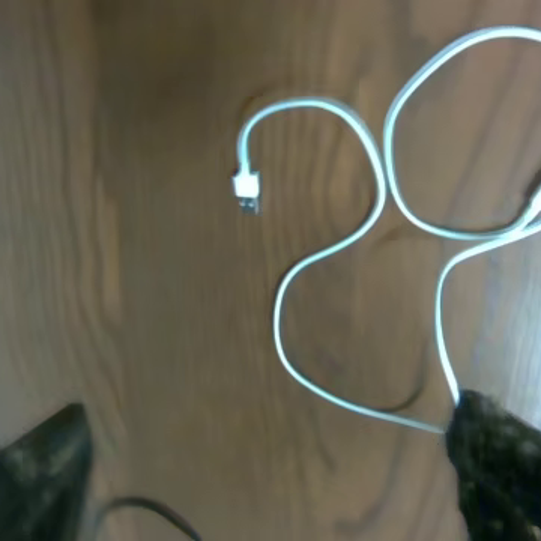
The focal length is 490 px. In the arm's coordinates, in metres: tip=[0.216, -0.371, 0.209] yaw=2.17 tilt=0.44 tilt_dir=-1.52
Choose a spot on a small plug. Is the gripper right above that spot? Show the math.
Small plug: pixel (244, 179)
Going straight down, the gripper lands at: (396, 259)
Offset right in the image ≈ -0.099 m
Offset up in the image ≈ 0.045 m
Image right, in the arm's axes = (cos(yaw), sin(yaw)) = (cos(2.17), sin(2.17)) = (-0.564, 0.826)
Image up, in the arm's axes = (-sin(yaw), cos(yaw)) = (-0.826, -0.564)
Move = offset right × image right + offset up × image up = -0.099 × (-0.564, 0.826) + 0.045 × (-0.826, -0.564) = (0.019, -0.107) m
New position = tip + move = (0.216, -0.371) + (0.019, -0.107) = (0.235, -0.478) m
Distance to move = √(0.019² + (-0.107)²) = 0.109 m
Lined up (within 0.02 m)? 0.109 ≥ 0.02, so no
